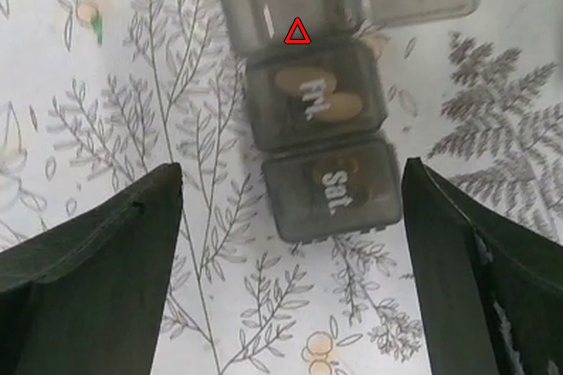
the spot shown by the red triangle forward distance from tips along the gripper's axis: 3.6 cm.
